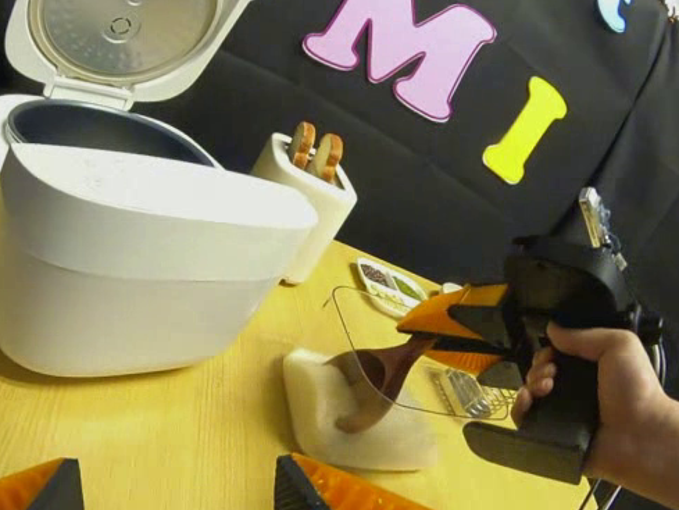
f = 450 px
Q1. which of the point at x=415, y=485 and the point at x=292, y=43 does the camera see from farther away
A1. The point at x=292, y=43

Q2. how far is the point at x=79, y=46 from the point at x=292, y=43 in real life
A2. 17.6 inches

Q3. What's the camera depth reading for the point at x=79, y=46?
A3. 13.9 inches

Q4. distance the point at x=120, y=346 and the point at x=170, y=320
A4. 1.6 inches

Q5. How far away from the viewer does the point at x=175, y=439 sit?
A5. 11.6 inches

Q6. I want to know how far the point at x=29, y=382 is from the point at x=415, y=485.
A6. 15.3 inches

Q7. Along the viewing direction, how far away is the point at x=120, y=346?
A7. 10.6 inches

